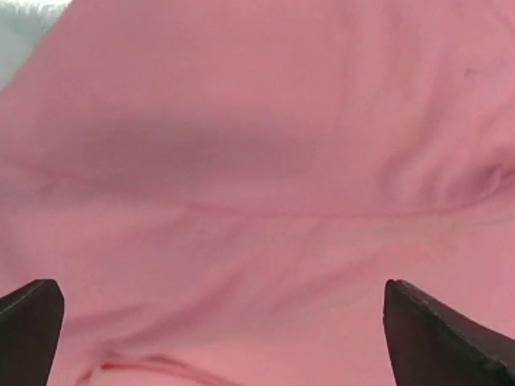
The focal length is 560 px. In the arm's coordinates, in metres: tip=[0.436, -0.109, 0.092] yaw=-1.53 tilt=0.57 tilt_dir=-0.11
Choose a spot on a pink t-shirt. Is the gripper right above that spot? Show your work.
Pink t-shirt: pixel (288, 108)
Spot straight below the gripper: (210, 205)
Gap right in the picture ≈ 0.031 m
Gap up in the picture ≈ 0.038 m
Picture right, in the arm's axes = (cos(yaw), sin(yaw)) = (cos(-1.53), sin(-1.53)) = (0.041, -0.999)
Picture up, in the arm's axes = (-sin(yaw), cos(yaw)) = (0.999, 0.041)
Move = gap right * picture right + gap up * picture up = 0.031 * (0.041, -0.999) + 0.038 * (0.999, 0.041) = (0.039, -0.029) m
Target = tip + move = (0.436, -0.109) + (0.039, -0.029) = (0.475, -0.138) m
Length of the move = sqrt(0.039^2 + (-0.029)^2) = 0.049 m
Lined up (within 0.02 m)? 0.049 >= 0.02, so no
